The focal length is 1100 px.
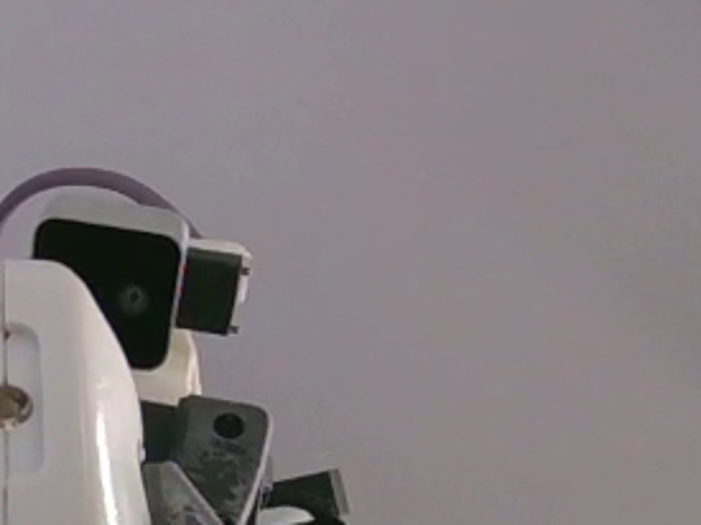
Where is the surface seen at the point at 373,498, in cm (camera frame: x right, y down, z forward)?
(1.5, 17.8, 84.4)

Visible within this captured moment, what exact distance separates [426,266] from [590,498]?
220 millimetres

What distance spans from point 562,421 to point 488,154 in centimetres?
20.8

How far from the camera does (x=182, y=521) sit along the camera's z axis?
0.381 ft

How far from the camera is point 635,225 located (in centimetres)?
88.1

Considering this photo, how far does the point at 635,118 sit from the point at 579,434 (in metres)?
0.235

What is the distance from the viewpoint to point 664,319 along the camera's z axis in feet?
2.922

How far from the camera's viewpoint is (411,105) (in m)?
0.834

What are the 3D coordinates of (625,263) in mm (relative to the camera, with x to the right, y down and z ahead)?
(193, 4, 881)

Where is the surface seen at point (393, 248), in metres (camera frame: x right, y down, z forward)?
(0.027, -0.009, 0.837)

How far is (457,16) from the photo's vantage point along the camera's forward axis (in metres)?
0.839

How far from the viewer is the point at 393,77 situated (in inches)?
32.66

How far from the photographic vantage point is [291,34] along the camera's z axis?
0.810m

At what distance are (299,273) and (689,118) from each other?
30.2 centimetres

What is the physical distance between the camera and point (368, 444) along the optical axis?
2.761 feet

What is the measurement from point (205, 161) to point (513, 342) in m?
0.266

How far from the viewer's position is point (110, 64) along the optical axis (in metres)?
0.778
